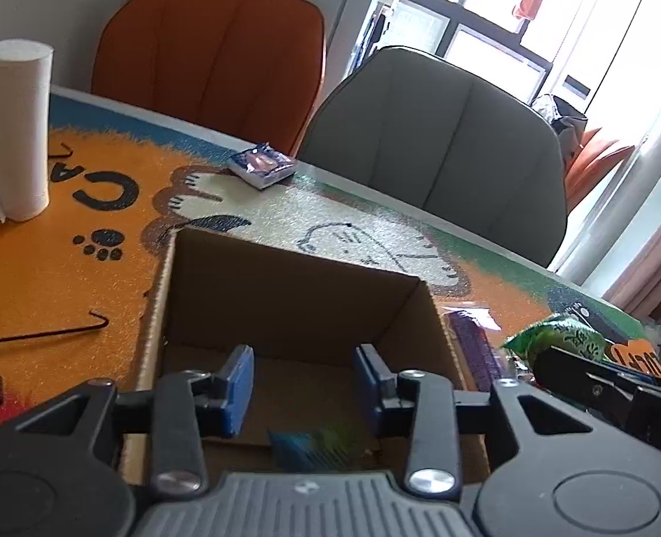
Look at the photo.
[INFO] camera range to the blue-green snack packet at pixel <310, 448>: 25.4 cm.
[INFO] the open cardboard box at pixel <293, 292> depth value: 26.1 cm.
[INFO] the surface at <322, 59> camera range: 74.8 cm.
[INFO] less depth (the blue packet at pixel <261, 164> vs the surface at <439, 126>): The blue packet at pixel <261, 164>.
[INFO] measured depth of the surface at <600, 243>: 178.1 cm.
[INFO] 3D dist the blue-green snack packet at pixel <310, 448> to the surface at <536, 108>: 209.0 cm.
